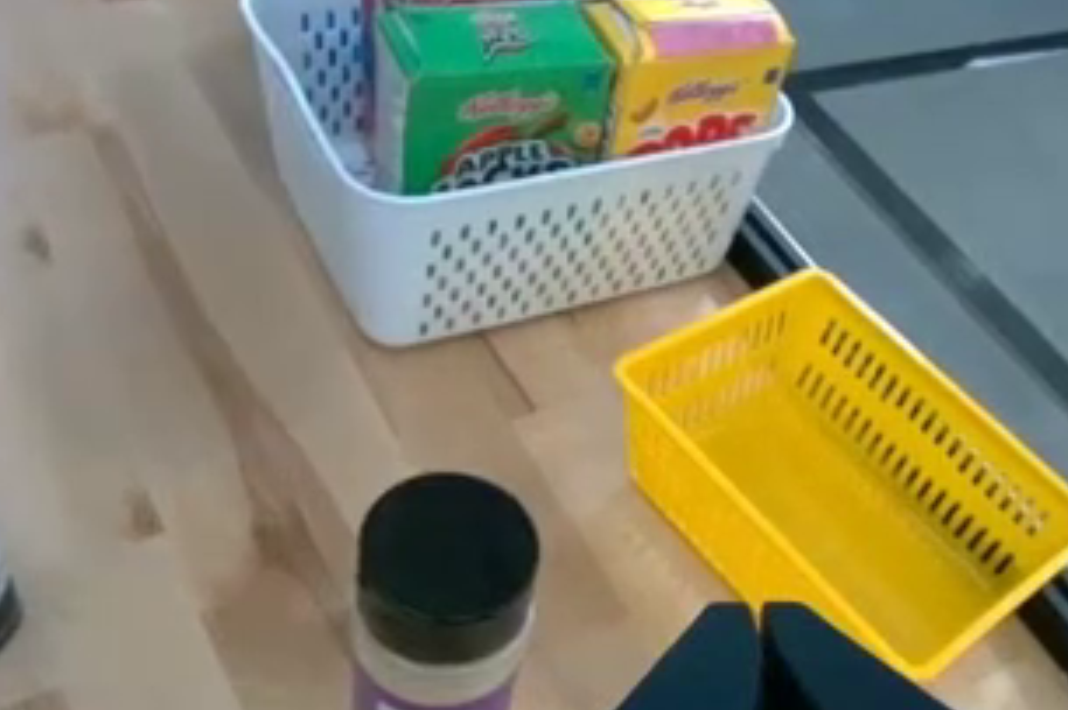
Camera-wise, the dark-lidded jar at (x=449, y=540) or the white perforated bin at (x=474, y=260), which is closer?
dark-lidded jar

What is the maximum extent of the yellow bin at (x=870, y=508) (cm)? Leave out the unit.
16.1

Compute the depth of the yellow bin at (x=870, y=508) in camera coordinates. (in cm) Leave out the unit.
45.5

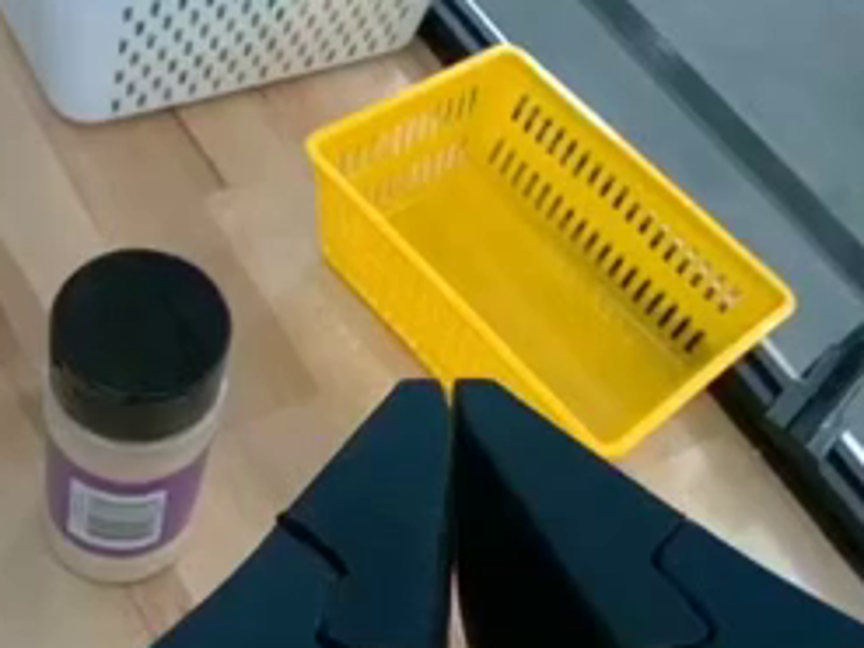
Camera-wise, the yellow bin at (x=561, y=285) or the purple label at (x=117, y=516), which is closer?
purple label

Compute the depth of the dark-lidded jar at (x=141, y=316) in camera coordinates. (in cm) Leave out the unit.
28.1

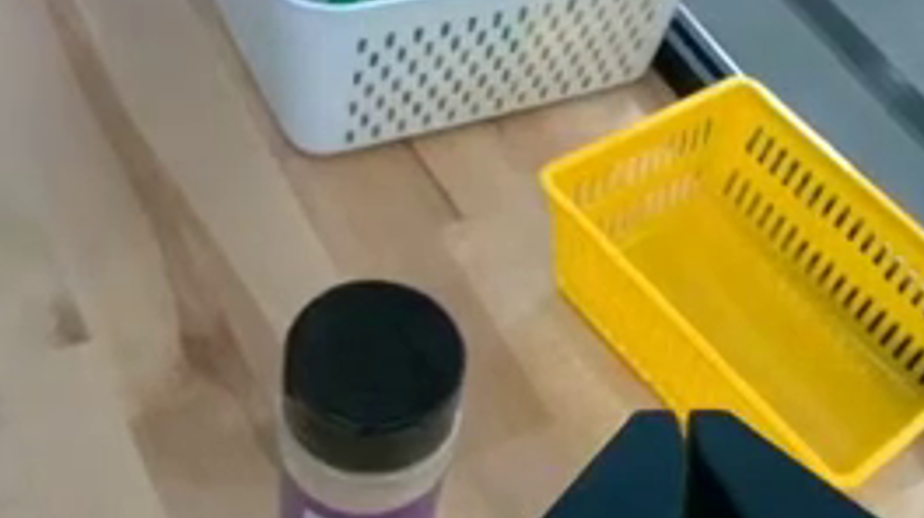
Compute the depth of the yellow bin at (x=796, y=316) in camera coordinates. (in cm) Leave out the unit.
45.5

